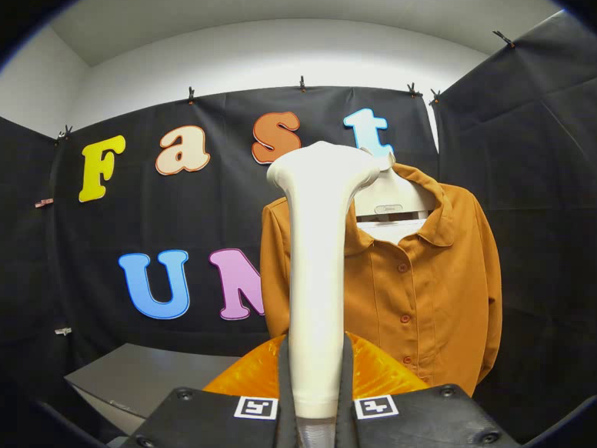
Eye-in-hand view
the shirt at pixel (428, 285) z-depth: 37.3 cm.
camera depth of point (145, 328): 84.5 cm.
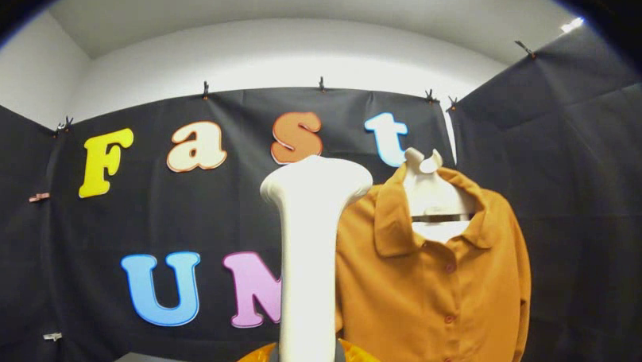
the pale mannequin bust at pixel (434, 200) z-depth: 42.0 cm.
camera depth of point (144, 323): 66.5 cm.
